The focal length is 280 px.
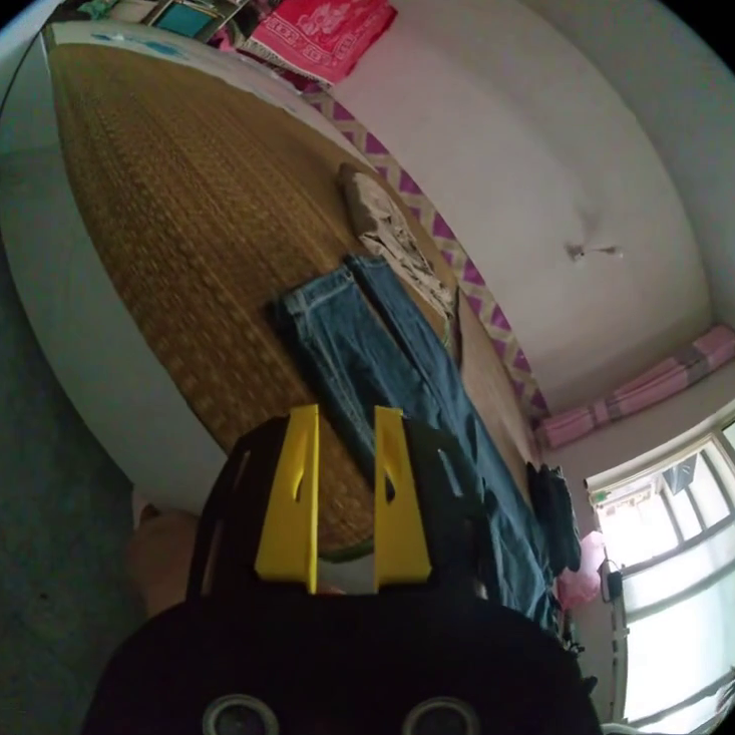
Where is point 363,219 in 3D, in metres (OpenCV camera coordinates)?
(-0.006, -0.336, 0.599)

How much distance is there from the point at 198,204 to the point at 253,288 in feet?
0.38

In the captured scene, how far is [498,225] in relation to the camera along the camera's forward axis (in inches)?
83.60

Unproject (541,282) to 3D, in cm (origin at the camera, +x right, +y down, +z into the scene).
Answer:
(153.3, -78.8, 220.1)

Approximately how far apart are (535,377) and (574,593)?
77.85 inches

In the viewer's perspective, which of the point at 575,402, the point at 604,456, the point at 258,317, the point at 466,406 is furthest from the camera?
the point at 575,402

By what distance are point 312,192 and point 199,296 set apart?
464mm

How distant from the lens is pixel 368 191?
76.6cm

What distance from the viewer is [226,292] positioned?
21.0cm

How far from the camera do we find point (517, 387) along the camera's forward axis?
103.21 inches

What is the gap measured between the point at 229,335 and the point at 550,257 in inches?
106.50

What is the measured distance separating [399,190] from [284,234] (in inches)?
92.33

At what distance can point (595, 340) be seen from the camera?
86.70 inches

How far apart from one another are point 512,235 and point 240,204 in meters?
2.48

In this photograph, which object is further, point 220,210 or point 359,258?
point 359,258

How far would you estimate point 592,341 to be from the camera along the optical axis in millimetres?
2218

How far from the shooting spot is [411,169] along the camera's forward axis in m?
2.11

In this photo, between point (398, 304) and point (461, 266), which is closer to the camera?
point (398, 304)

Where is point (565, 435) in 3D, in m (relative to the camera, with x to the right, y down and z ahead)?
(1.880, 0.581, 2.253)

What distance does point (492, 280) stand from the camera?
2.33 meters

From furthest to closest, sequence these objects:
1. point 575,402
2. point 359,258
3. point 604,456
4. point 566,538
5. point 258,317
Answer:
point 575,402 → point 604,456 → point 566,538 → point 359,258 → point 258,317

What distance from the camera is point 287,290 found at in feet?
0.93
